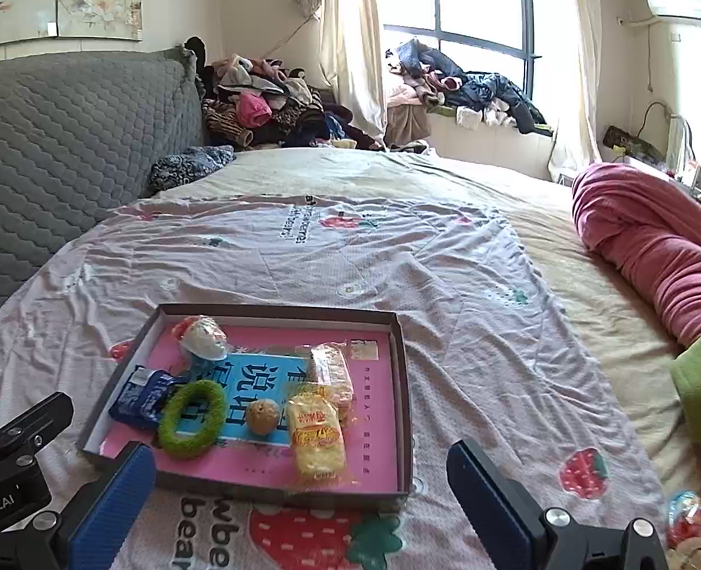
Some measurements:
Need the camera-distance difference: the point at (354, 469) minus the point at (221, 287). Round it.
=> -0.22 metres
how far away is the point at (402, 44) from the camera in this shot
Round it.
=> 2.45 metres
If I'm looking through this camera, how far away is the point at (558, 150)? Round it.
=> 2.41 metres
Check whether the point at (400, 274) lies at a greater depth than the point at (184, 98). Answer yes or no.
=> no
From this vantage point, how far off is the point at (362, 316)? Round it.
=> 0.43 metres
